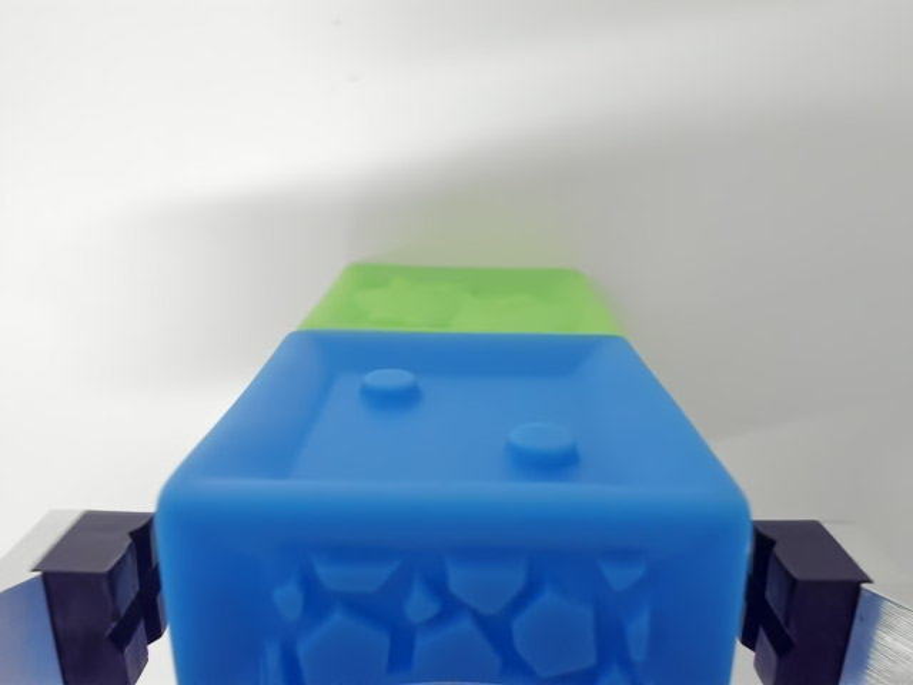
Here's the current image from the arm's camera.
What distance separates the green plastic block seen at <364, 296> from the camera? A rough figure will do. About 14 cm
